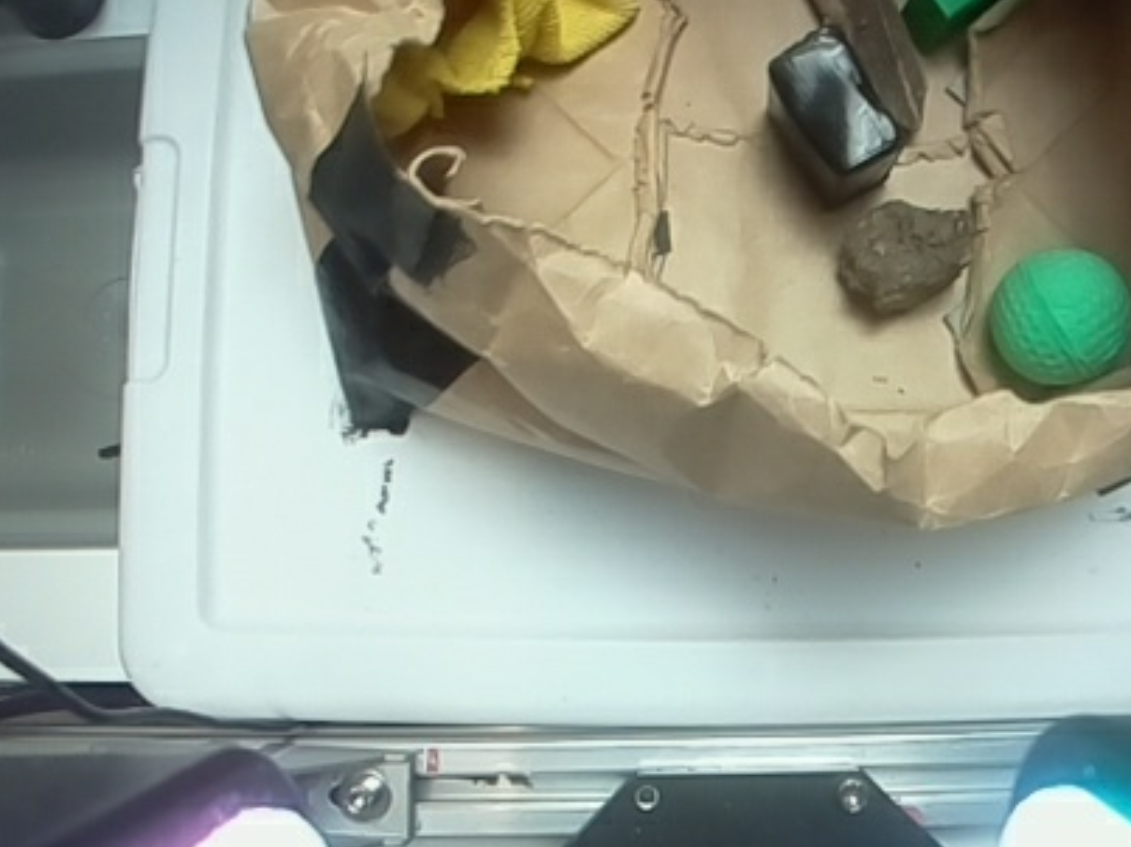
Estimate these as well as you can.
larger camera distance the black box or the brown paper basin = black box
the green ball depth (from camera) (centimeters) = 26
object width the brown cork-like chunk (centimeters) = 4
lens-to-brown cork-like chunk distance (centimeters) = 27
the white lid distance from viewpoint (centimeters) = 28
